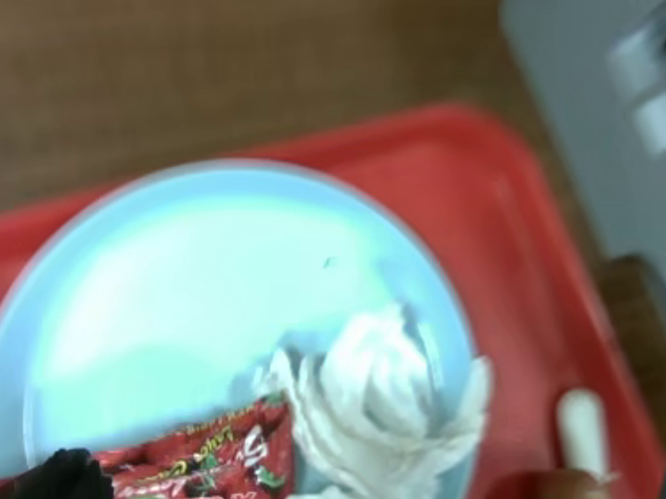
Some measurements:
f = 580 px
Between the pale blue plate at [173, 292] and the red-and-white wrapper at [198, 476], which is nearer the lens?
the red-and-white wrapper
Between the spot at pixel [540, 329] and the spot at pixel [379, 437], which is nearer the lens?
the spot at pixel [379, 437]
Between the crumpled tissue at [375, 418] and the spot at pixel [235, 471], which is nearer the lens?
the spot at pixel [235, 471]
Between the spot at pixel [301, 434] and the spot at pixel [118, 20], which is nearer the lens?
the spot at pixel [301, 434]
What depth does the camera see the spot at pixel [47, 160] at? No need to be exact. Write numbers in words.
twenty-four centimetres
